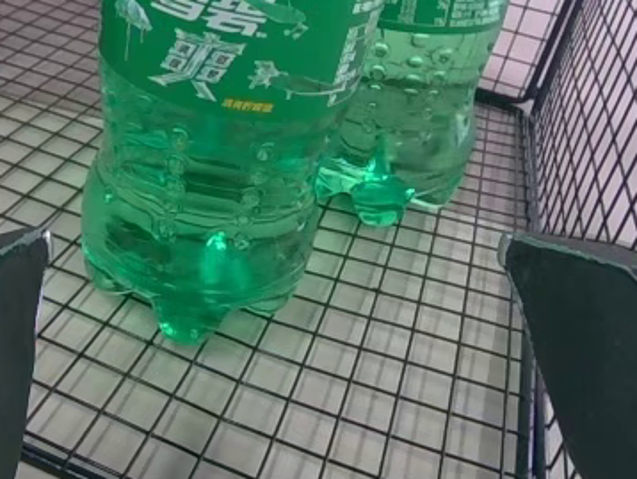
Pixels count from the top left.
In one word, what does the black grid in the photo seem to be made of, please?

Metal

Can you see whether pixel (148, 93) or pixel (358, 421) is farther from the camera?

pixel (358, 421)

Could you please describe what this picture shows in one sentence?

Two green, clear-sided bottles with green labels stand on a black wire grid, with dark gripper fingers visible at the left and right edges.

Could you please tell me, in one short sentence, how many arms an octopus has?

An octopus has eight arms.

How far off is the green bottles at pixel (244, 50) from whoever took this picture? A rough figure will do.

6 inches

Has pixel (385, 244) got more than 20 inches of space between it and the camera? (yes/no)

no

